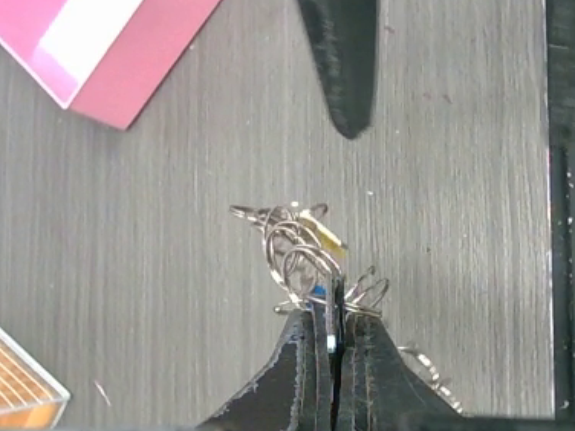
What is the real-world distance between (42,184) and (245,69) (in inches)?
9.08

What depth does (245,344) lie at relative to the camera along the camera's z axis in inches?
18.69

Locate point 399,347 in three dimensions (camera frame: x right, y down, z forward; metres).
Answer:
(0.080, 0.095, 0.419)

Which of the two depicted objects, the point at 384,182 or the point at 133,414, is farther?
the point at 133,414

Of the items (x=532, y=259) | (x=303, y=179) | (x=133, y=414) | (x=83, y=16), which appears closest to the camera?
(x=532, y=259)

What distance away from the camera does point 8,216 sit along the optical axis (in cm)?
60.6

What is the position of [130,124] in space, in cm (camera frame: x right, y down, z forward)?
(-13.7, -7.9, 55.3)

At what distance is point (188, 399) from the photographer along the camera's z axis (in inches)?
19.33

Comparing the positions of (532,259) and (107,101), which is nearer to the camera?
(532,259)

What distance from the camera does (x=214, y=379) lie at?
48.3 centimetres

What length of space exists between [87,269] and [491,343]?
357mm

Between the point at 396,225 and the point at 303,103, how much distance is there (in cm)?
12.6

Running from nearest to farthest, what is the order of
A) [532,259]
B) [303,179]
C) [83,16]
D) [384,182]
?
[532,259] < [384,182] < [303,179] < [83,16]

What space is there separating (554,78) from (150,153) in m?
0.334

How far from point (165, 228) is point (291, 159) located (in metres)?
0.127

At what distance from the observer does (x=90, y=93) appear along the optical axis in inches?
19.54

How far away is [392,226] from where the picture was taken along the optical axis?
43.5cm

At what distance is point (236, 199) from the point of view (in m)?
0.496

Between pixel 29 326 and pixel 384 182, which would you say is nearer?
pixel 384 182

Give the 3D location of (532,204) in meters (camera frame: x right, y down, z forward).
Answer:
(0.166, -0.008, 0.393)

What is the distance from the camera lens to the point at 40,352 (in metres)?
0.566

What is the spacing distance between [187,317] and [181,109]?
177 millimetres

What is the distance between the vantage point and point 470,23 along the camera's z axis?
0.429 metres
